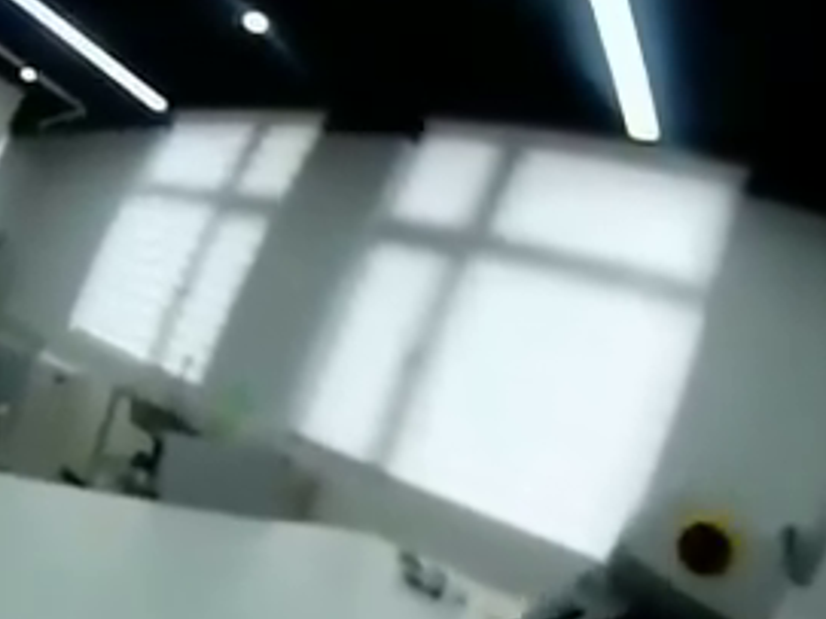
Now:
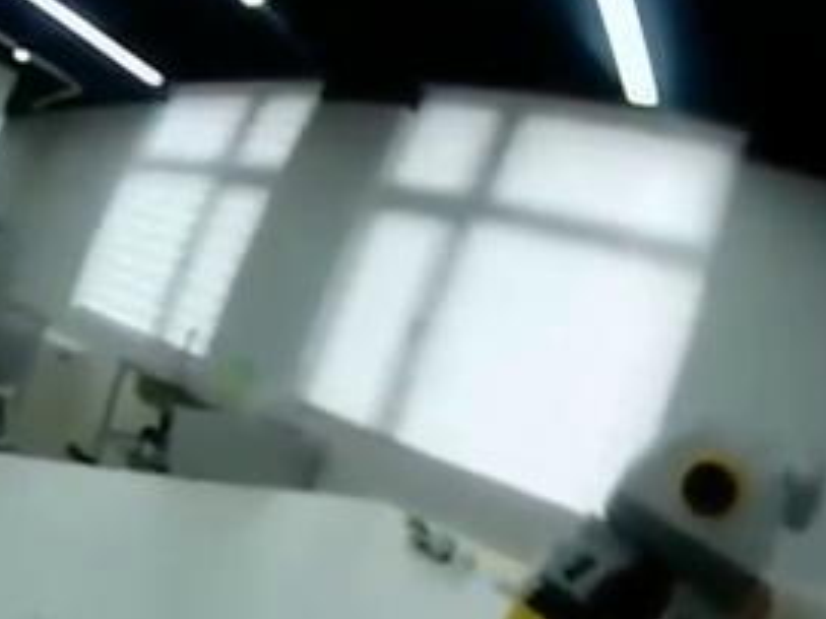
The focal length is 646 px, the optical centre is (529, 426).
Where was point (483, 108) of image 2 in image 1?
[484, 141]
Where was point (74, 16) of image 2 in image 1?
[80, 37]
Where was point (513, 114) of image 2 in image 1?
[514, 148]
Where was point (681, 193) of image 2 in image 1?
[681, 230]
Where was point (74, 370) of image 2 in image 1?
[69, 393]
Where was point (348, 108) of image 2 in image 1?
[349, 139]
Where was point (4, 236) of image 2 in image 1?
[5, 254]
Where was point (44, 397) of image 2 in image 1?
[37, 418]
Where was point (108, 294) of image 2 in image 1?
[105, 318]
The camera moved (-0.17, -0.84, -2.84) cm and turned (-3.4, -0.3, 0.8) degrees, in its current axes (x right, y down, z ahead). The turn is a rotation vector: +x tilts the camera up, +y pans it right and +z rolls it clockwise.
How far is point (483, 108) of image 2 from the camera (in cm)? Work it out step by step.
Match in image 1: (484, 141)
Lens distortion: too large to triangulate
Depth ≈ 276.3 cm
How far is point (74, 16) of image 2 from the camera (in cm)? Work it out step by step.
Match in image 1: (80, 37)
Lens distortion: too large to triangulate
Depth ≈ 234.8 cm
